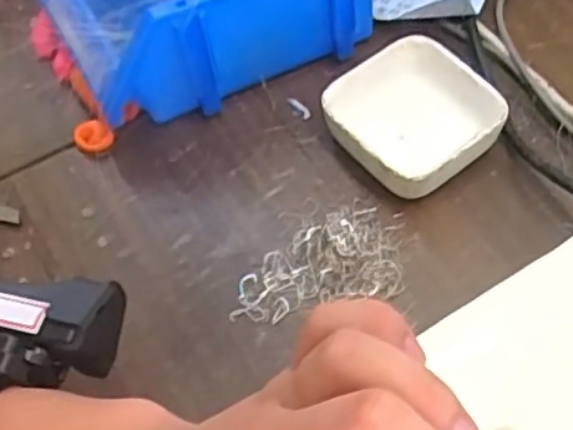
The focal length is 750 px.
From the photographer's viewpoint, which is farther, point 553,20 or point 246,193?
point 553,20

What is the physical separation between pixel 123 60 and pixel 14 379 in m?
0.184

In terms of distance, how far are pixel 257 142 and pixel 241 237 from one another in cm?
6.4

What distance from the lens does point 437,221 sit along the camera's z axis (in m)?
0.416

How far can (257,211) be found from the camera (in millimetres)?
427

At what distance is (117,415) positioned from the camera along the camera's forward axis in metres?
0.291

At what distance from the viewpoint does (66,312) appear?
12.65 inches

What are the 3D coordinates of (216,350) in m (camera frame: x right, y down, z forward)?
(-0.035, 0.069, 0.381)

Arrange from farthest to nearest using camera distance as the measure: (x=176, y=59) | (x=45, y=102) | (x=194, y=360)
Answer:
(x=45, y=102), (x=176, y=59), (x=194, y=360)

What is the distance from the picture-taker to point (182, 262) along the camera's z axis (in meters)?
0.413

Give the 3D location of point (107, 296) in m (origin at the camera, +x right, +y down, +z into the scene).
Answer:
(-0.075, 0.035, 0.331)

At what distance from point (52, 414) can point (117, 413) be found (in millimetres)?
25

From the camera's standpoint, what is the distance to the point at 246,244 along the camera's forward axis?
1.362ft

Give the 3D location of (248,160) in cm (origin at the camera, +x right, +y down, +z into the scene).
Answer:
(-2.0, -3.0, 44.4)

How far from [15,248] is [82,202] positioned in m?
0.042

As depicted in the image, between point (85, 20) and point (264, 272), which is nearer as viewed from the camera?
point (264, 272)

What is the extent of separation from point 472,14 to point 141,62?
21.2 centimetres

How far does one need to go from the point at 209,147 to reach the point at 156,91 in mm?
42

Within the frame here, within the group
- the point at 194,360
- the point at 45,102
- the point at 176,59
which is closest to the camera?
the point at 194,360

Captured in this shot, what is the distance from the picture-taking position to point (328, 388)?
0.205 metres

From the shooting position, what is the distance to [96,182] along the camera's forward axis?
44.6 centimetres

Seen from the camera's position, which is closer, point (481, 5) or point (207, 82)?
point (207, 82)

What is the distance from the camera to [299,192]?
433mm
